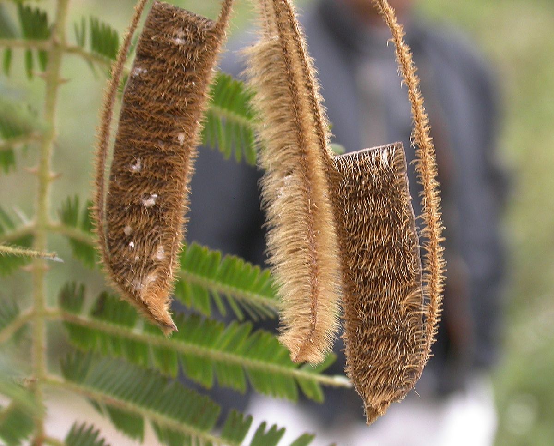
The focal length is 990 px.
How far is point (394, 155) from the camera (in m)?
0.138
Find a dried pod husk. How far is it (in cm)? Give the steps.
Position in the image: (379, 276)
Edge pixels: (372, 149), (385, 409)
Size in the image = √((385 - 372)² + (409 - 149)²) = 260 px
Real size ≈ 3.7 cm
Depth = focal length · real size / size in the image = 990 · 3.7 / 260 = 14.1 cm
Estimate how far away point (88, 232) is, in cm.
17.0
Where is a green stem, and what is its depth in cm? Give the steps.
Position in the image: (196, 350)
Edge pixels: (46, 315), (349, 385)
Size in the image = √((349 - 46)² + (385 - 315)²) = 311 px
Real size ≈ 5.5 cm
Depth = focal length · real size / size in the image = 990 · 5.5 / 311 = 17.5 cm
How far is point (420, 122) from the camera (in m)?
0.137
